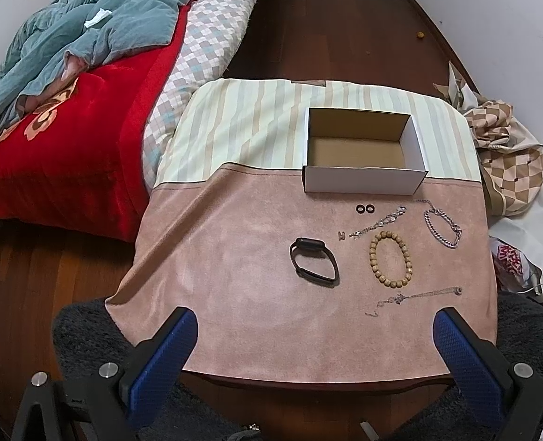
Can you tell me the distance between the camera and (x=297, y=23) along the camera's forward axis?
1499 millimetres

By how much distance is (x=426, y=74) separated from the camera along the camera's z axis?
121.5cm

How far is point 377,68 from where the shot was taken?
1.247 meters

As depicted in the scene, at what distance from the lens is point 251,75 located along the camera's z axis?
1.274m

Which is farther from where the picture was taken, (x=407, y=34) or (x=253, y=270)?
(x=407, y=34)

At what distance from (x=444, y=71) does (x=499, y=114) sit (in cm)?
79.7

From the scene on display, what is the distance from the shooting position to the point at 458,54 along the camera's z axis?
1.158 metres

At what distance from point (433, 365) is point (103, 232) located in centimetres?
80.8

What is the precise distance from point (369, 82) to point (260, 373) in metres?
1.310

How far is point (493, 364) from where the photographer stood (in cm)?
6.0

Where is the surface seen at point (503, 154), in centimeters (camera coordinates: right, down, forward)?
(75.0, -22.6, 69.8)

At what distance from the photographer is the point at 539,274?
53.5cm

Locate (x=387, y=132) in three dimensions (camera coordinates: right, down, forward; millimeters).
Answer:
(199, -156, 456)

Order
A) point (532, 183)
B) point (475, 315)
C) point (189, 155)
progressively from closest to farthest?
1. point (475, 315)
2. point (189, 155)
3. point (532, 183)

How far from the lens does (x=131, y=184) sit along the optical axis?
0.526 m

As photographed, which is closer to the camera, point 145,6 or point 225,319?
point 225,319

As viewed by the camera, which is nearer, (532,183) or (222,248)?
(222,248)

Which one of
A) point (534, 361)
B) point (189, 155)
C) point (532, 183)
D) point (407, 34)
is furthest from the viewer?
point (407, 34)

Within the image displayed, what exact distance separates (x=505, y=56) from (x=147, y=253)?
141.5 cm

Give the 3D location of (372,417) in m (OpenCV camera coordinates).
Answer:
(0.270, 0.572, 0.647)

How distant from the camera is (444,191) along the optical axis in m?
0.422

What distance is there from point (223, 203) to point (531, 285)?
868 millimetres

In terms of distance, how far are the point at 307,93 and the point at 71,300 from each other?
106.6 centimetres
